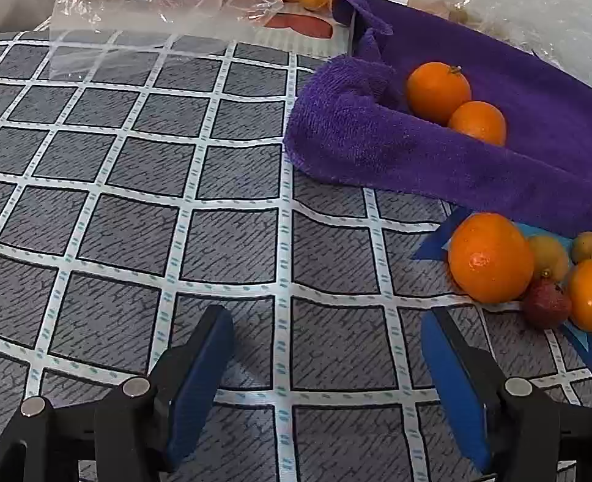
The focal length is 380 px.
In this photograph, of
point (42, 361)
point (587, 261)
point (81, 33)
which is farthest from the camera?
point (81, 33)

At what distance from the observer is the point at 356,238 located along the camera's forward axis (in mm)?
157

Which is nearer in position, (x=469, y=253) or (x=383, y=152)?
(x=469, y=253)

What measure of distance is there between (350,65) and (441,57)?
17.9 centimetres

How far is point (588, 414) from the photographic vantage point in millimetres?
59

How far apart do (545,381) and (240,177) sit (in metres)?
0.16

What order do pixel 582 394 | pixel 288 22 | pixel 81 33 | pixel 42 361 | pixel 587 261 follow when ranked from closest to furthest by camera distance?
pixel 42 361
pixel 582 394
pixel 587 261
pixel 81 33
pixel 288 22

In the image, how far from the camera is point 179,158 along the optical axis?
0.17m

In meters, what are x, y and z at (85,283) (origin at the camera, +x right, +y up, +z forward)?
(-0.077, -0.017, 0.122)

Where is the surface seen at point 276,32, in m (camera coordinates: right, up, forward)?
(-0.019, 0.172, 0.278)

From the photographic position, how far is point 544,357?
132mm

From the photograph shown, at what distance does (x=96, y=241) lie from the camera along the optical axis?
13.3cm

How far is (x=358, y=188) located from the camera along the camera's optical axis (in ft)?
0.57

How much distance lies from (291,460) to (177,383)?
0.05 m

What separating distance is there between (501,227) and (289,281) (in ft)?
0.29

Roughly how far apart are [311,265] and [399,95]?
0.14m

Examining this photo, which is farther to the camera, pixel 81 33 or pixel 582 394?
pixel 81 33

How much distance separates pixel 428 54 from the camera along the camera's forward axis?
28.4 cm

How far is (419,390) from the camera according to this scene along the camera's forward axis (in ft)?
0.39

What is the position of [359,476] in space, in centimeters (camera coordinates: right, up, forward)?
(1.7, -7.2, 9.7)

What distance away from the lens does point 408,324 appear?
0.442 feet

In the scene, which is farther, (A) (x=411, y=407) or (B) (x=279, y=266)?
(B) (x=279, y=266)

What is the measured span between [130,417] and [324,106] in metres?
0.14
